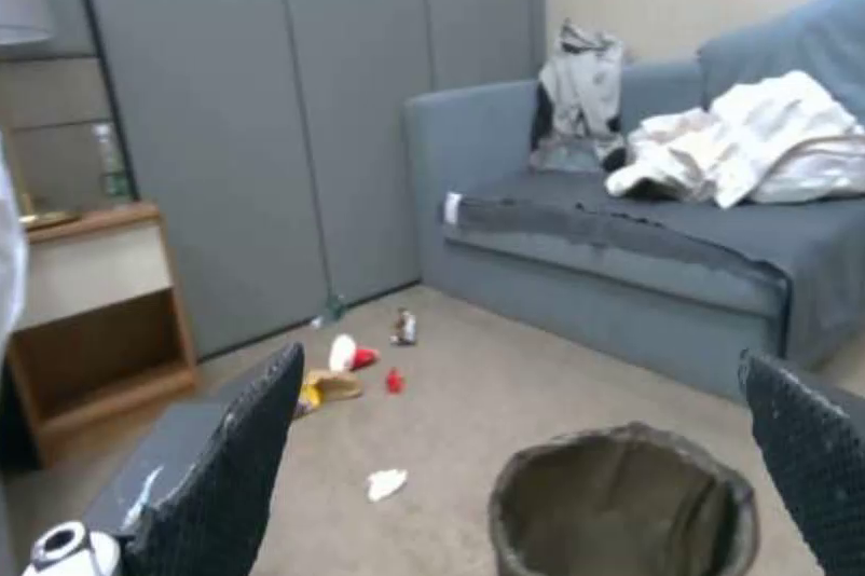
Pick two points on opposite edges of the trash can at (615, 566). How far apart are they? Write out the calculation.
Real size: about 21.1 cm
Edges: (496, 562), (747, 571)
Apparent size = sqrt((747 - 496)^2 + (571 - 562)^2) = 251 px
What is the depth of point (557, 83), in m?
2.034
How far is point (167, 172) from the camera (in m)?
1.597
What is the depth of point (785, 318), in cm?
102.8
